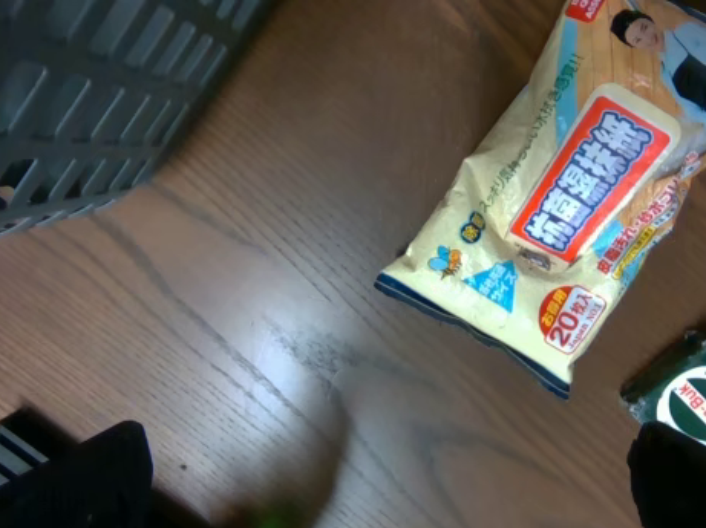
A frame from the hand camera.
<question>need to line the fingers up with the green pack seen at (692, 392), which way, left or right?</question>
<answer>right</answer>
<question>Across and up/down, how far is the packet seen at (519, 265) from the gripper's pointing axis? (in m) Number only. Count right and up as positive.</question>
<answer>0.076, -0.044</answer>
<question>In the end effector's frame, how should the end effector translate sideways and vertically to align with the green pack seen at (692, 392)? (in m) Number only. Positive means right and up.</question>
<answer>0.184, -0.118</answer>
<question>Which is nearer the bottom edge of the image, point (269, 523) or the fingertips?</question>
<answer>point (269, 523)</answer>
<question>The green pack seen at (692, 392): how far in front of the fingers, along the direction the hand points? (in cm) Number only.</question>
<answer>16.2</answer>
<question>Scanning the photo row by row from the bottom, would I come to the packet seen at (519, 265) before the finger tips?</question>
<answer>no</answer>
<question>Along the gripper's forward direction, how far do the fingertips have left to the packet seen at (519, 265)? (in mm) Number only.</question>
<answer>182</answer>
